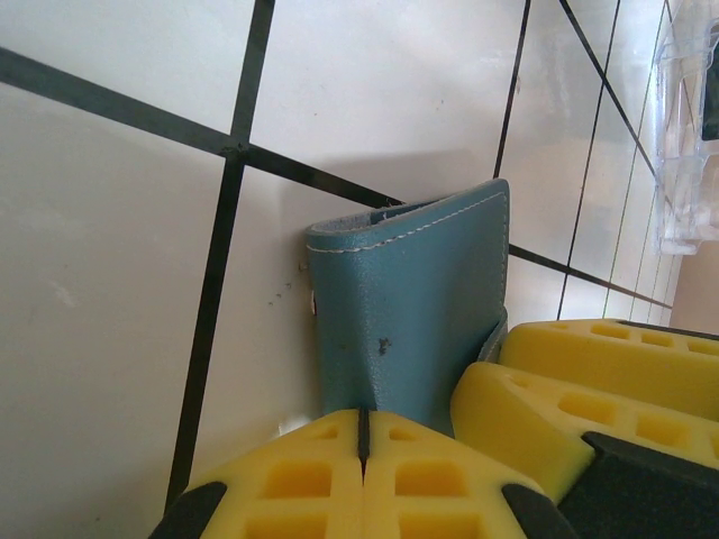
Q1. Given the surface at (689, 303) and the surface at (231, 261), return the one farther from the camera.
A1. the surface at (689, 303)

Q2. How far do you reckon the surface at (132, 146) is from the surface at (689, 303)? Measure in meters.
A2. about 0.744 m

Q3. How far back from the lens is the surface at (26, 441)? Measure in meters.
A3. about 0.061 m

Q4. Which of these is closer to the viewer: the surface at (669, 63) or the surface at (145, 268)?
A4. the surface at (145, 268)

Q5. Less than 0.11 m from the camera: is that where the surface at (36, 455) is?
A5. yes

